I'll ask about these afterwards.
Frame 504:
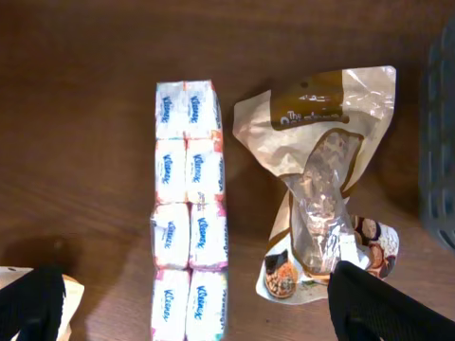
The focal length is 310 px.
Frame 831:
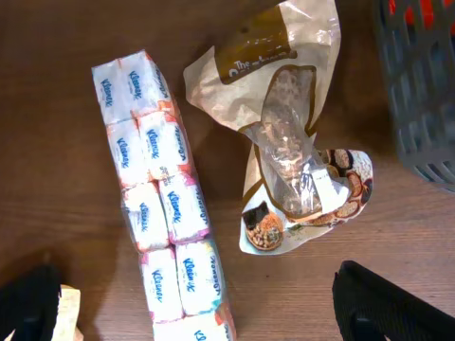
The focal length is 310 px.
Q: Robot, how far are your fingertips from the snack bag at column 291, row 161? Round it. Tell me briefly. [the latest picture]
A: Around 16 cm to the snack bag at column 291, row 161.
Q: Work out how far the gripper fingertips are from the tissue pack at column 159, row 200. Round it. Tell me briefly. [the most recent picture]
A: Approximately 16 cm.
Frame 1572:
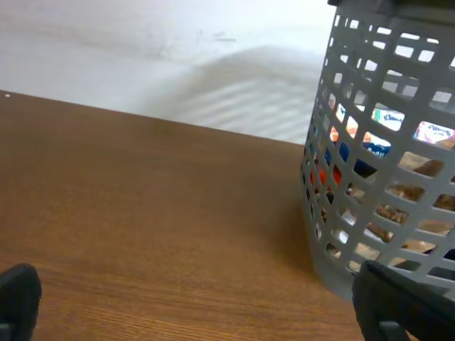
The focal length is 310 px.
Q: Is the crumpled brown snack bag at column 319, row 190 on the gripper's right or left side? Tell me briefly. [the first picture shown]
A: I'm going with right.
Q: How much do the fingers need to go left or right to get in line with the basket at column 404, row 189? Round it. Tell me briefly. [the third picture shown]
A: 15 cm to the right, roughly.
